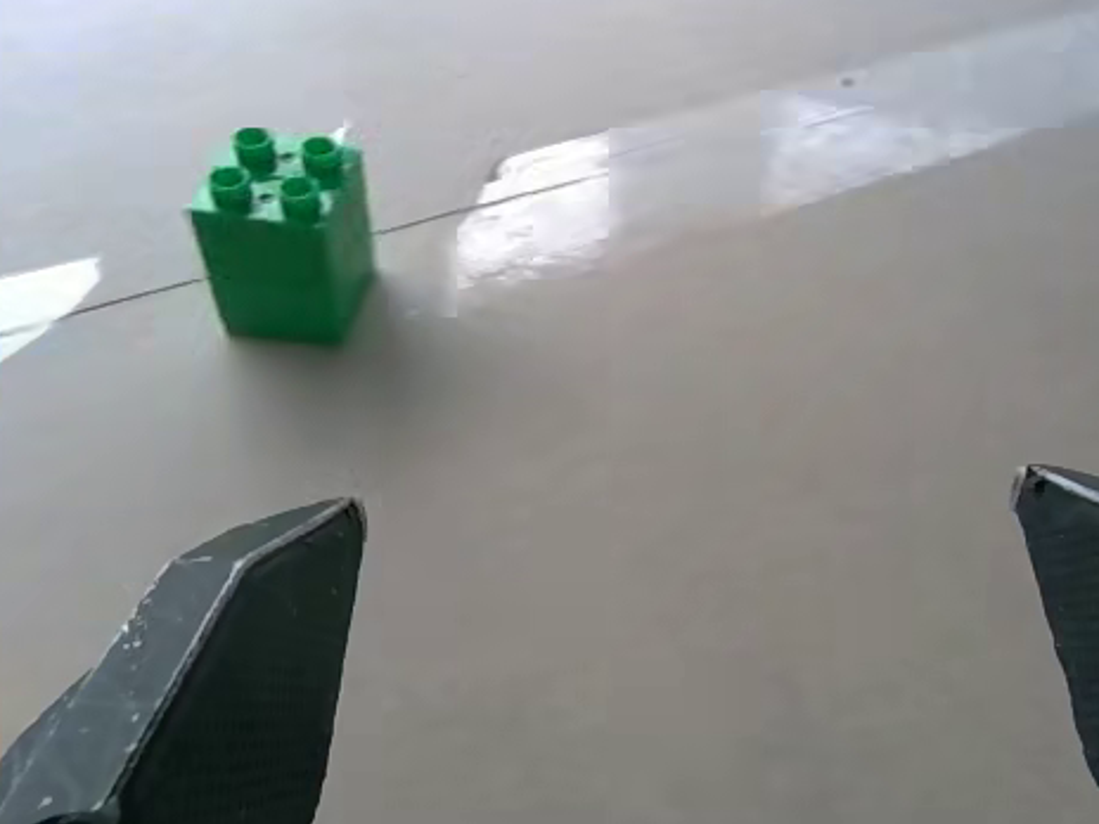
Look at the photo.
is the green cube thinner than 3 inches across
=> yep
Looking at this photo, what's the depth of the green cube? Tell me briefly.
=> It's roughly 8.4 inches from the lens.
